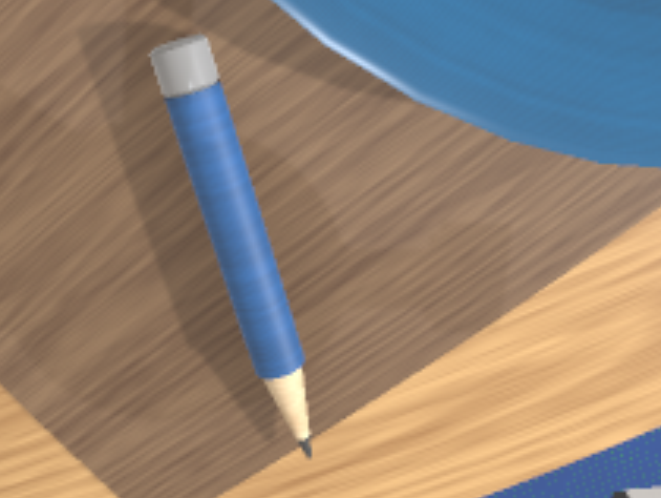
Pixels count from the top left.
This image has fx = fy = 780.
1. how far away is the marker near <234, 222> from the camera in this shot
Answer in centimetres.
Estimated at 18.6cm.
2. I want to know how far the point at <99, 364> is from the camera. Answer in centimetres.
About 21.4cm.
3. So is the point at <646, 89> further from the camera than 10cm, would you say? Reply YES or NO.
YES.
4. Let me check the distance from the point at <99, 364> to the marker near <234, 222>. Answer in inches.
That's roughly 2.5in.
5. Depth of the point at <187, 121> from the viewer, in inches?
Roughly 7.0in from the viewpoint.
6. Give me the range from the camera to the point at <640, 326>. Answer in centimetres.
That's 21.8cm.
